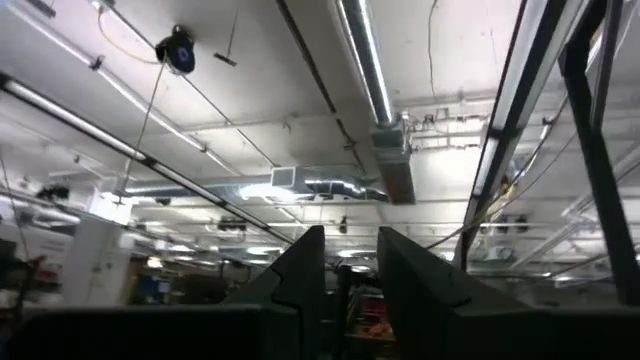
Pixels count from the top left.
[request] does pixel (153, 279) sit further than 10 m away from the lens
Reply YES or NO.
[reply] NO.
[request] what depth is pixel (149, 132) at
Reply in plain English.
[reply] Looks like 3.66 m.
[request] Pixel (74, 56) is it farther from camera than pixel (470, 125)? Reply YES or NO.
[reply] NO.
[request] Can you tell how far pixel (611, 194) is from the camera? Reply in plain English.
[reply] It's about 0.69 m away.
